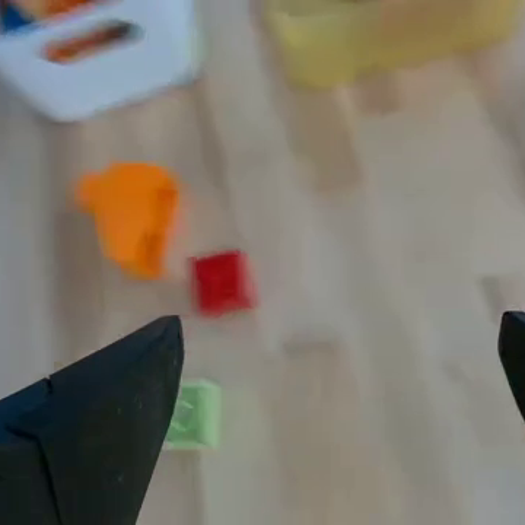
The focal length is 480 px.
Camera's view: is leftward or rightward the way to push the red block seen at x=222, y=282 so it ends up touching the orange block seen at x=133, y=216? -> leftward
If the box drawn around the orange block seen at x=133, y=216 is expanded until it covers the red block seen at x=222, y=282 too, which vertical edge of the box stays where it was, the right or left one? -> left
